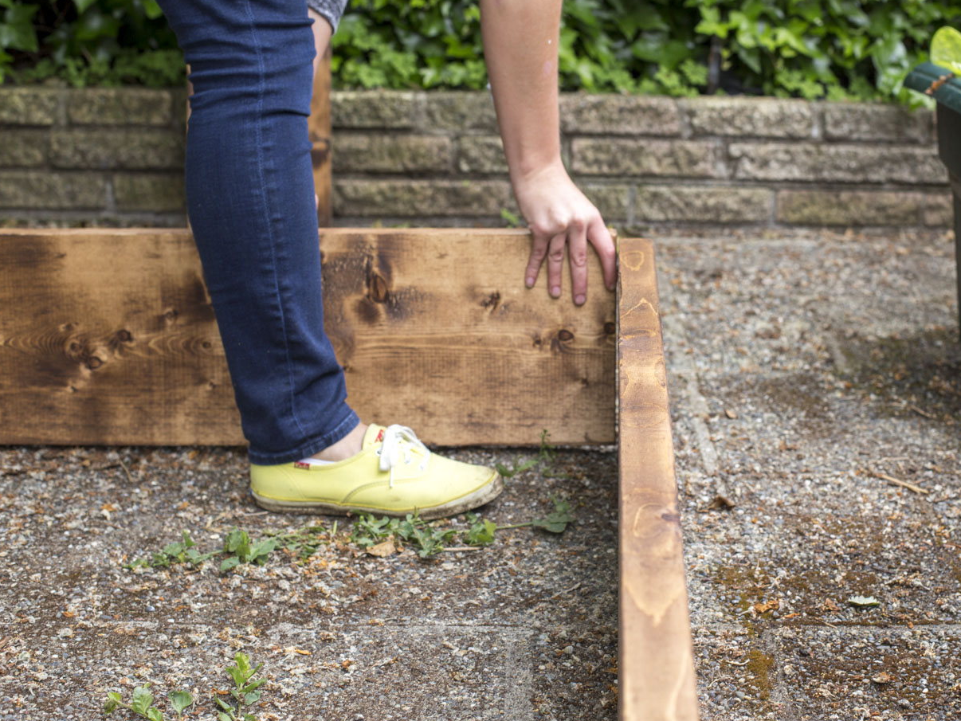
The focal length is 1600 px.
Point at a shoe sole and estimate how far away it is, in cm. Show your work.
Position in the image: (353, 509)
Edge pixels: (259, 504), (501, 491)
Apparent span = sqrt((501 - 259)**2 + (504 - 491)**2) = 242 px
Physical span ~ 24.5 cm
Depth = focal length * physical span / apparent span = 1600 * 24.5 / 242 = 162.0 cm
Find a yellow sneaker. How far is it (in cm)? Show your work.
Position in the image: (376, 480)
Edge pixels: (251, 483), (501, 480)
Apparent span = sqrt((501 - 251)**2 + (483 - 480)**2) = 250 px
Physical span ~ 25.0 cm
Depth = focal length * physical span / apparent span = 1600 * 25.0 / 250 = 160.0 cm
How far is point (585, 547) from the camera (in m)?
1.581
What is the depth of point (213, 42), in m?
1.471
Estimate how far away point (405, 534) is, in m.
1.576
